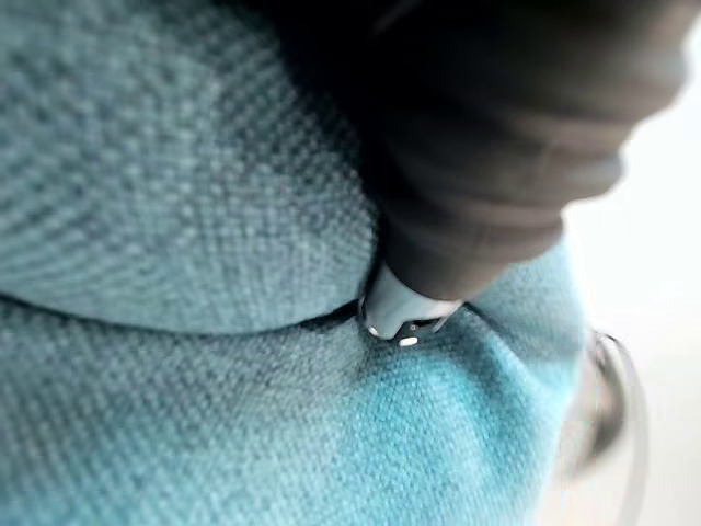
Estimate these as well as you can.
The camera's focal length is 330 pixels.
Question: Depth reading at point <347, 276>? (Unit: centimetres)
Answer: From where the picture was taken, point <347, 276> is about 7.1 centimetres away.

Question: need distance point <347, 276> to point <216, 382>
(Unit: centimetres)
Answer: The vector from point <347, 276> to point <216, 382> has a length of 3.4 centimetres.

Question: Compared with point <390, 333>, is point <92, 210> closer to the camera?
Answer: Yep

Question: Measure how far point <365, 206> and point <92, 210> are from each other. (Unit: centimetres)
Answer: From point <365, 206> to point <92, 210> it is 4.3 centimetres.

